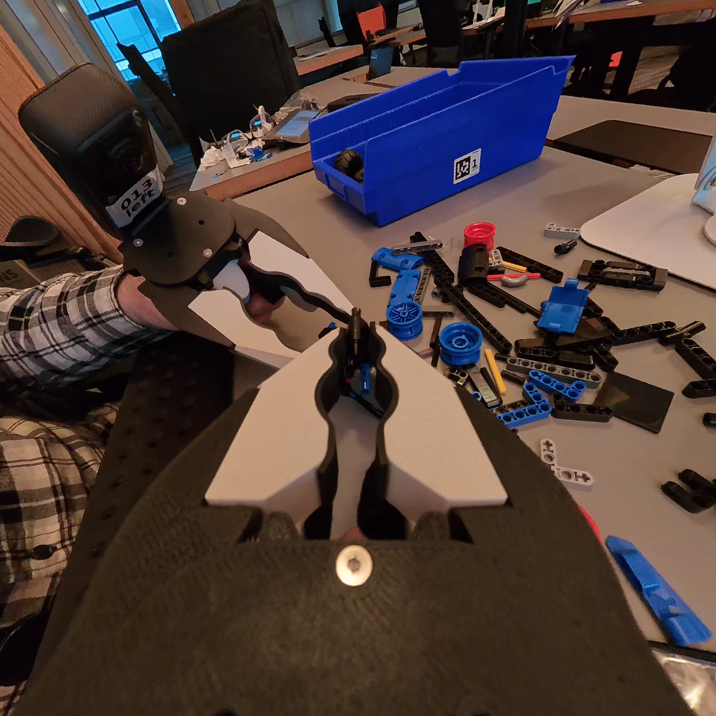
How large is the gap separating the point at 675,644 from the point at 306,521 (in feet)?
0.555

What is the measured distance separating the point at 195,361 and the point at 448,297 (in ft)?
0.786

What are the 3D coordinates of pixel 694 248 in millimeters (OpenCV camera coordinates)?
(280, -91, 250)

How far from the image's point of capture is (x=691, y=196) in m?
0.293

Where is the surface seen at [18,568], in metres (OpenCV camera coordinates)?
(-0.212, 0.131, 0.187)

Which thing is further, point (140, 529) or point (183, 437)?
point (183, 437)

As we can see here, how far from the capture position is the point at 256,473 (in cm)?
6.8

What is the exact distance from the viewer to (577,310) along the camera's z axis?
0.741ft

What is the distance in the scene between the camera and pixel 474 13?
2289 mm

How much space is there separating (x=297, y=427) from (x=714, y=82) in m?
2.470

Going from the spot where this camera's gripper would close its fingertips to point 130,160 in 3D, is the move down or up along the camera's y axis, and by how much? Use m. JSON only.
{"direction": "up", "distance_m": 0.082}

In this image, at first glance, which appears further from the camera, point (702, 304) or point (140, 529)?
point (702, 304)

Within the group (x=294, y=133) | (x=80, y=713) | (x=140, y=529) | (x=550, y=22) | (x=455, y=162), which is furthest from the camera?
(x=550, y=22)

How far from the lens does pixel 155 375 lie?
0.276m

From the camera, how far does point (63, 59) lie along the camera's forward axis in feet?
10.464

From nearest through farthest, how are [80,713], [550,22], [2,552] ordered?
[80,713] → [2,552] → [550,22]

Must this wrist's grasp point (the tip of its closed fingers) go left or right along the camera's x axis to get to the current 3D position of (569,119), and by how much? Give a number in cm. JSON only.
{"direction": "right", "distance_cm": 35.3}

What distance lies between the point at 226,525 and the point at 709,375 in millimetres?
266

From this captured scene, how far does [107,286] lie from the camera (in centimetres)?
26.2

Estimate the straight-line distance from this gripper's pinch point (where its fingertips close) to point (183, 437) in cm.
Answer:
16.4

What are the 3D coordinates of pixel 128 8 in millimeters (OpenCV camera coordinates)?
(-3172, -4826, 4151)

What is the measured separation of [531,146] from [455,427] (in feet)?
1.649

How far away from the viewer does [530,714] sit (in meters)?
0.036

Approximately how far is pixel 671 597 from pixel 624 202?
35.2 centimetres

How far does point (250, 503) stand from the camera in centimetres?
6.3

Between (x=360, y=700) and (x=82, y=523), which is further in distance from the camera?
(x=82, y=523)

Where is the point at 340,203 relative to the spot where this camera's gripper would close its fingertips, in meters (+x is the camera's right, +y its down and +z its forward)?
(-0.029, -0.235, 0.335)
